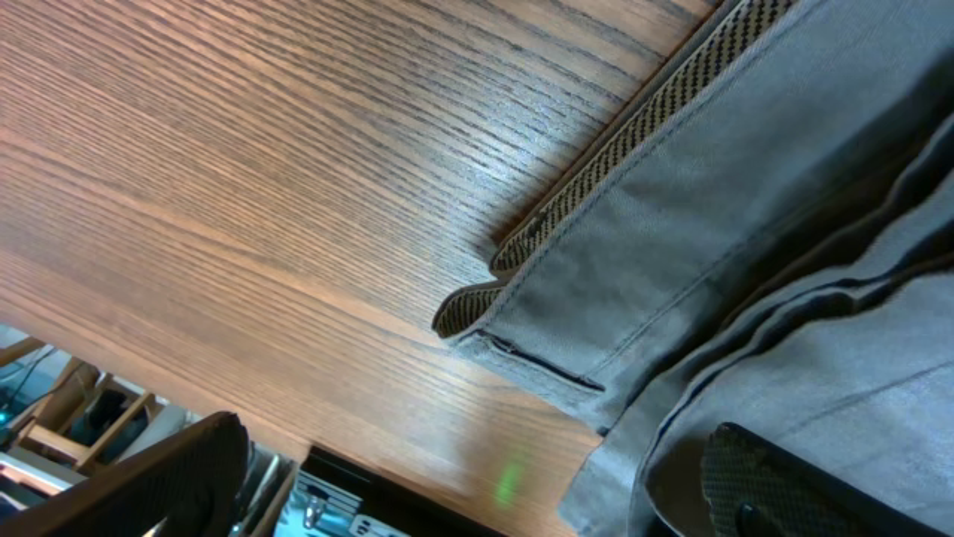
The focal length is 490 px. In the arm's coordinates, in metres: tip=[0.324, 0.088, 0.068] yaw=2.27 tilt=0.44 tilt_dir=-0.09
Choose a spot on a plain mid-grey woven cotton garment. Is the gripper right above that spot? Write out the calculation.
Plain mid-grey woven cotton garment: pixel (775, 224)
Going straight down, the gripper lands at: (546, 242)
Gap right in the picture ≈ 0.058 m
Gap up in the picture ≈ 0.013 m
Picture right, in the arm's axes = (cos(yaw), sin(yaw)) = (cos(2.27), sin(2.27)) = (-0.644, 0.765)
Picture up, in the arm's axes = (-sin(yaw), cos(yaw)) = (-0.765, -0.644)
Move = gap right * picture right + gap up * picture up = 0.058 * (-0.644, 0.765) + 0.013 * (-0.765, -0.644) = (-0.047, 0.036) m
New position = tip + move = (0.324, 0.088) + (-0.047, 0.036) = (0.277, 0.124) m
Distance to move = sqrt((-0.047)^2 + 0.036^2) = 0.059 m
Lined up (within 0.02 m)? 0.059 >= 0.02, so no
